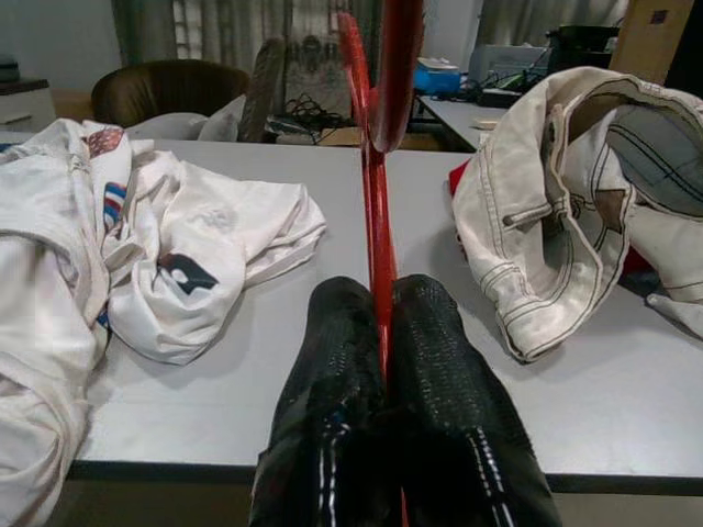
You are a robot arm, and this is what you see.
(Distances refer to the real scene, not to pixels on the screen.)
Distance of the point at (350, 299) relative to the point at (494, 213)?
299 mm
how far away is the point at (131, 472) from the camera in this shot
234 mm
What is the depth value of the point at (179, 292)?
303 mm
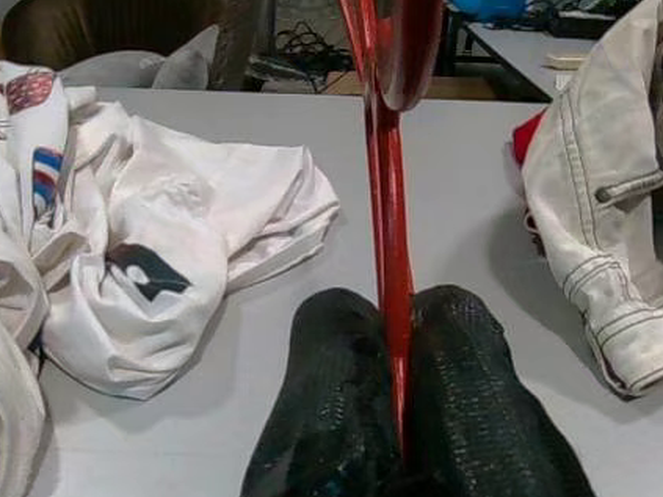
Distance of the point at (612, 55) relative to the point at (373, 392)?
368 mm
how far away is the point at (612, 55) from the camera in this shot
370 mm
What is the depth value of the point at (116, 342)?
299 mm
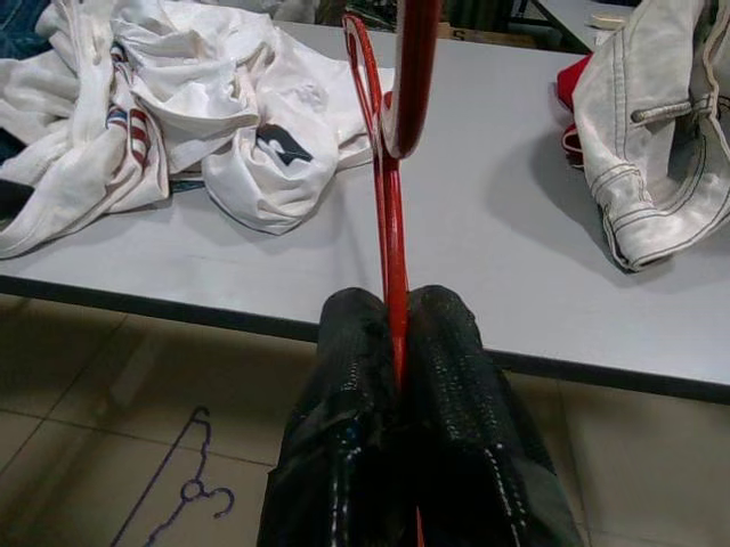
Distance of the point at (452, 393) relative to the point at (21, 225)?
308 mm
how far away is the point at (594, 132) from the camera in this shot
327 mm
What is the depth value of the point at (452, 393)?
63 mm
